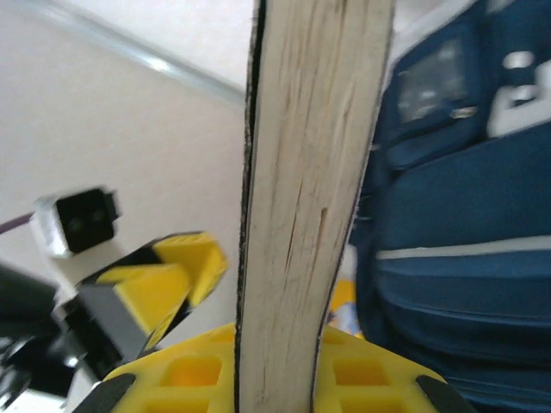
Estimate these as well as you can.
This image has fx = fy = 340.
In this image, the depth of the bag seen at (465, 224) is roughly 289mm.
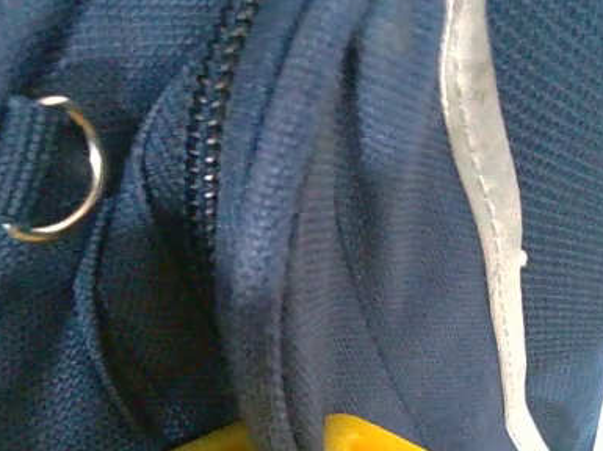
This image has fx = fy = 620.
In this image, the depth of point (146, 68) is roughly 67mm.
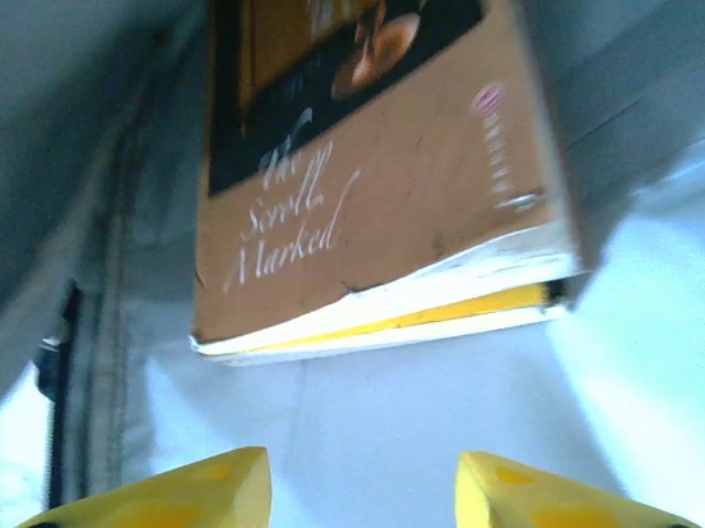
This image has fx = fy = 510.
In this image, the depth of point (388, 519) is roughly 194mm.
